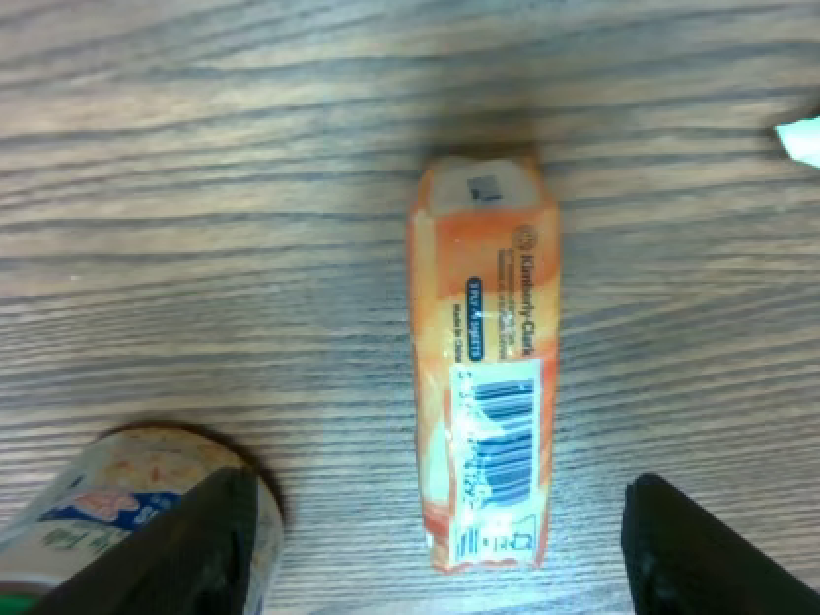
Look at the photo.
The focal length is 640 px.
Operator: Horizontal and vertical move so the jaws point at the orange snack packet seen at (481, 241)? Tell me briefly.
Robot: Adjust 6 mm right and 32 mm up.
